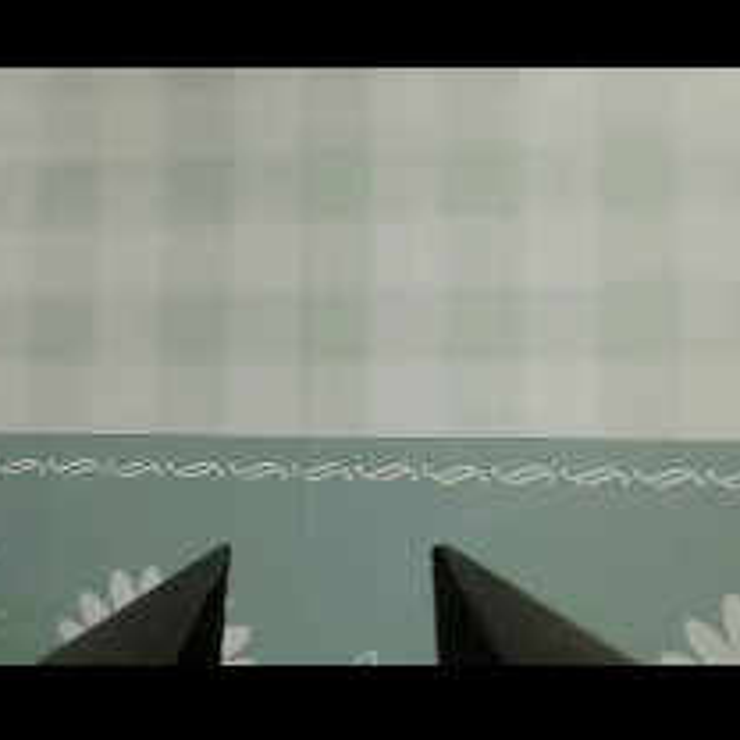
Q: Estimate the true distance between pixel [161, 204] and pixel [578, 407]. Answer in cm. No need to be exact.
A: Approx. 26 cm.
Q: Would pixel [286, 254] be more than 110 cm from the camera in this shot? Write 1 for yes and 0 for no.
A: 0
Q: distance camera pixel [179, 236]
Answer in cm. No need to be exact.
A: Approx. 47 cm.
